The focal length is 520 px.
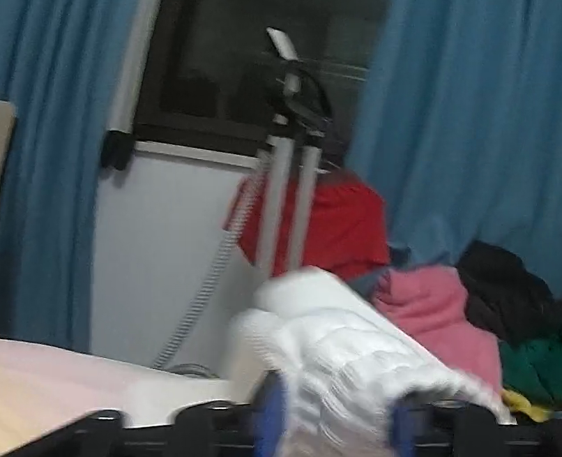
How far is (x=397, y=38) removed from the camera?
1.372 m

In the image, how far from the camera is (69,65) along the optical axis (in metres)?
1.580

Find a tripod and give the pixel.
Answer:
(277,187)

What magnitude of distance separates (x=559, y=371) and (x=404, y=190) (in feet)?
2.201

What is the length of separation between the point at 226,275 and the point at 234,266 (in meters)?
0.041

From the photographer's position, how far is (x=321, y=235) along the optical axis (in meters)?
1.190

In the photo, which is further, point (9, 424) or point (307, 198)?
point (307, 198)

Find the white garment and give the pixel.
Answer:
[353,371]

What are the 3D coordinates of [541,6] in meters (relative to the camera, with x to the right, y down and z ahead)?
(0.759, -0.680, 1.315)

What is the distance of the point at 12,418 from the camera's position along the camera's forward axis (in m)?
0.389

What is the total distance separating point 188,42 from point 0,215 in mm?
891

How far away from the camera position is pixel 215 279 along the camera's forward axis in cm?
165.4

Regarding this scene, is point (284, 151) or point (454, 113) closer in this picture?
point (284, 151)

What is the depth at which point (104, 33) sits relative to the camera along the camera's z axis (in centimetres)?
154.7

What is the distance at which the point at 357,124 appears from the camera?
55.02 inches

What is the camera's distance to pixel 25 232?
5.314ft

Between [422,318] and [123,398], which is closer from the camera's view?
[123,398]

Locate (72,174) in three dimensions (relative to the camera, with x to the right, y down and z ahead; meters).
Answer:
(-0.678, -0.178, 1.586)

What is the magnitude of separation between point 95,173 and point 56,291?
427 millimetres
